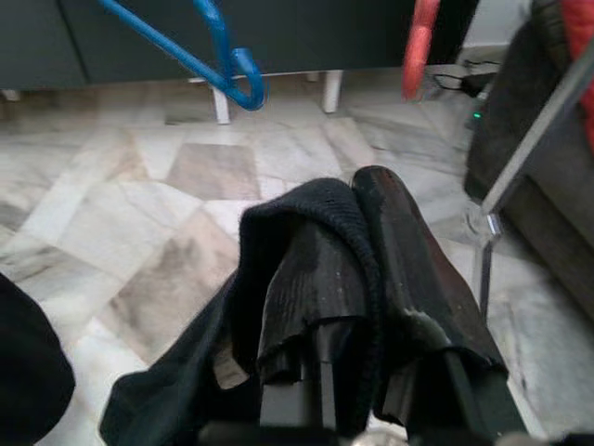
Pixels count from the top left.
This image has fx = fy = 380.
- Where along the depth axis is the spot at (94, 189), counting from the camera? Tell me briefly.
- Around 104.8 cm.
- Which is closer to where the photo was taken from, the spot at (367, 158) or the spot at (223, 237)? Tell me briefly.
- Going with the spot at (223, 237).
- Tell me how far it is between the spot at (94, 189) and the spot at (333, 79). Answer in a sentence.
- It's about 81.4 cm.
- Give me the range from the camera to the spot at (492, 138). Tell me briefly.
- Maybe 95.4 cm.
- What's the z-distance of the spot at (374, 133) from the camera? Tell me briefly.
- Maybe 130.5 cm.
